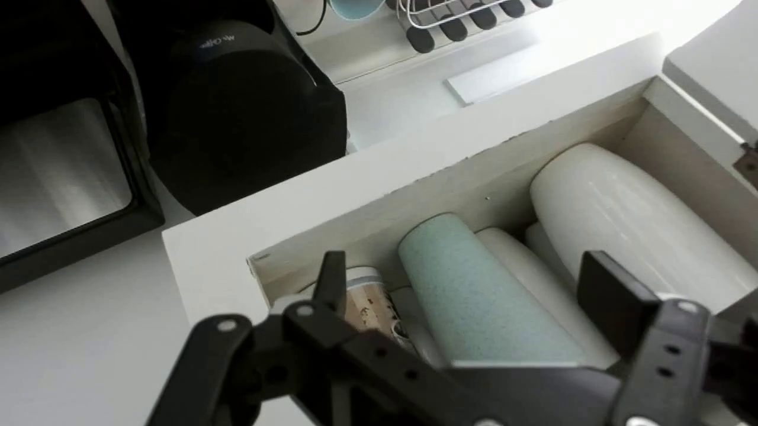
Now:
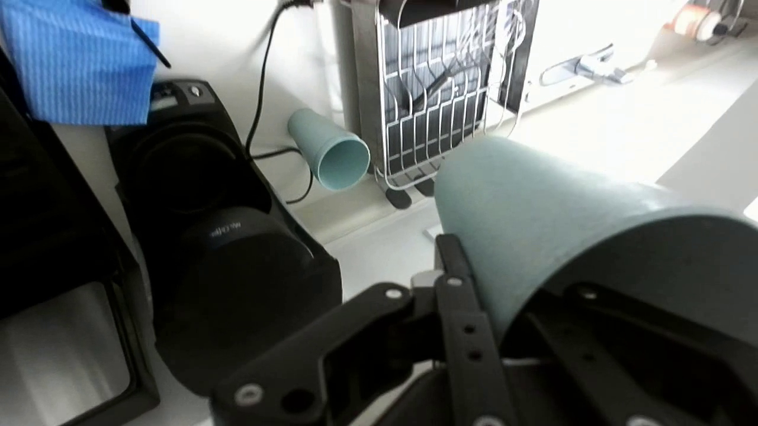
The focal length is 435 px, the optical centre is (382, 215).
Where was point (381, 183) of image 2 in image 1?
[403, 20]
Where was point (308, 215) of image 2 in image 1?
[320, 50]
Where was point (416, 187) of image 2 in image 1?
[441, 28]
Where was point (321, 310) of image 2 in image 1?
[324, 148]
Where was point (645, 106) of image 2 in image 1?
out of view
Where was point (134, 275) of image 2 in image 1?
[131, 97]
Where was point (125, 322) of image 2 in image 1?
[126, 142]
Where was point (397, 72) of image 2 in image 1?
out of view
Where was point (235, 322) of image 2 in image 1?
[233, 149]
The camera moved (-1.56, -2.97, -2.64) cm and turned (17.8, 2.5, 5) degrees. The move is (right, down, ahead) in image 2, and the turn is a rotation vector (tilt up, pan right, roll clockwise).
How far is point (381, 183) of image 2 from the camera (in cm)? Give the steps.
Match in image 1: (403, 20)
Lens distortion: small
Corrected for the turn = (403, 20) rotated by (-17.8, -2.5, -5) degrees = (373, 166)
Parallax in y = 166 − 183 = -17 px
Pixels from centre = 166 − 215 = -49 px
Depth = (focal length × move down − pixels from centre × move ahead) ÷ parallax = (435 × (-2.97) − (-49) × (-2.64)) ÷ (-17) = (-1291.95 − 129.36) ÷ (-17) = -1421.31 ÷ (-17) = 83.6 cm
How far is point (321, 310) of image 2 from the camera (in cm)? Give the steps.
Match in image 1: (324, 148)
Lens distortion: small
Corrected for the turn = (324, 148) rotated by (-17.8, -2.5, -5) degrees = (305, 290)
Parallax in y = 290 − 310 = -20 px
Pixels from centre = 290 − 215 = 75 px
Depth = (focal length × move down − pixels from centre × move ahead) ÷ parallax = (435 × (-2.97) − 75 × (-2.64)) ÷ (-20) = (-1291.95 − (-198)) ÷ (-20) = -1093.95 ÷ (-20) = 54.7 cm
